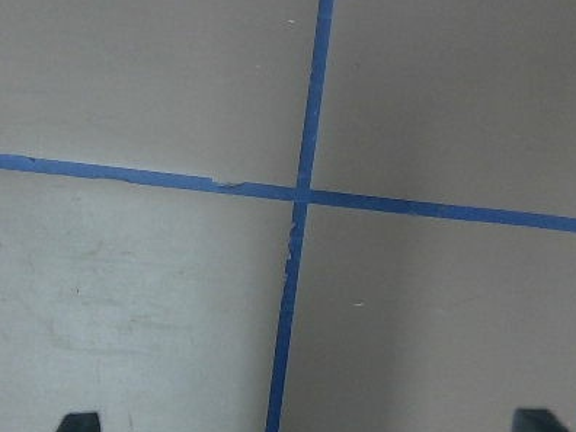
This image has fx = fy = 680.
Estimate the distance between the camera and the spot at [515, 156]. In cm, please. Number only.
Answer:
48.0
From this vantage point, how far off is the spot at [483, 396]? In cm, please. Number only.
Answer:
49.5
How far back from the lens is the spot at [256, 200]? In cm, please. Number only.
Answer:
47.3
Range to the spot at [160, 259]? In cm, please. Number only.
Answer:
47.3
